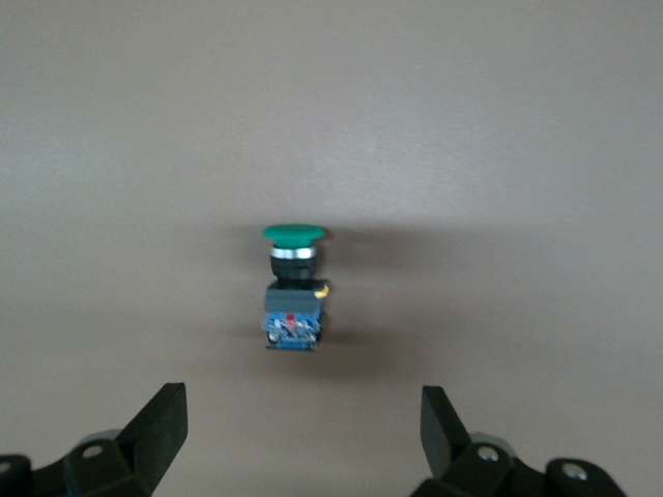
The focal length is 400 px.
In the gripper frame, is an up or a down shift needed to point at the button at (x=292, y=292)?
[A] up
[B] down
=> A
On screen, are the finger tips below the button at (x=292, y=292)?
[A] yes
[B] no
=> A
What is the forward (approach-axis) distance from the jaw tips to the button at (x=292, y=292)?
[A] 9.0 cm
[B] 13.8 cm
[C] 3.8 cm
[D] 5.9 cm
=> A
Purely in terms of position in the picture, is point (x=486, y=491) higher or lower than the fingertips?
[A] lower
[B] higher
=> A
